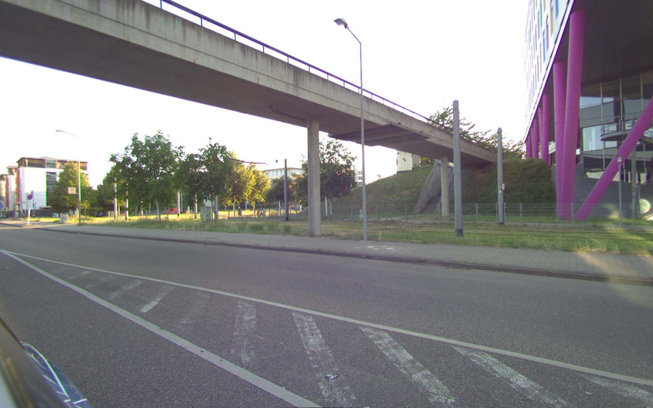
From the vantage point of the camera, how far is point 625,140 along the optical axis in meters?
28.4

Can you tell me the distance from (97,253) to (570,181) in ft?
89.3

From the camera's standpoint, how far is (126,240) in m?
17.8

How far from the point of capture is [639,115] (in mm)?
24415

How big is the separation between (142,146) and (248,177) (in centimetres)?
2570

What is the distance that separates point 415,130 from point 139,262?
61.0 ft

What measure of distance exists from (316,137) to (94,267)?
37.3 ft

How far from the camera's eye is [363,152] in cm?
1427

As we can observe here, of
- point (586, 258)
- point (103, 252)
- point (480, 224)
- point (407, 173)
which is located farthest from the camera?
point (407, 173)

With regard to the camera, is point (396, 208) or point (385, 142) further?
point (396, 208)

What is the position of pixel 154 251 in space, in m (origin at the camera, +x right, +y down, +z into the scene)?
(-6.10, 1.74, 12.43)

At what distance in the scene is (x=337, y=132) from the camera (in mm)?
21163

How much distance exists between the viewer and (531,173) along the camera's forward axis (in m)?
33.2

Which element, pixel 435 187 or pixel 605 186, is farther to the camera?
pixel 435 187

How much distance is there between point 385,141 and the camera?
23.9 meters

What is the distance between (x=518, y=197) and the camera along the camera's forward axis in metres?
31.6

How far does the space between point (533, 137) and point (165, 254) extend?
164 feet

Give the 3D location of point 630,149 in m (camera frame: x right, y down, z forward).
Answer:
(20.96, -3.54, 23.00)

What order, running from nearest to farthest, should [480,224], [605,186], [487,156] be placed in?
[480,224] < [605,186] < [487,156]

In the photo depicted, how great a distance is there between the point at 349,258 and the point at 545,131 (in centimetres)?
3284

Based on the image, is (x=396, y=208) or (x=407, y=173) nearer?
(x=396, y=208)

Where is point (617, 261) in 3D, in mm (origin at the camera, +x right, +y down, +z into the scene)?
(7351, 1416, 8415)

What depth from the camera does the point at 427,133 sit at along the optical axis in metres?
24.3
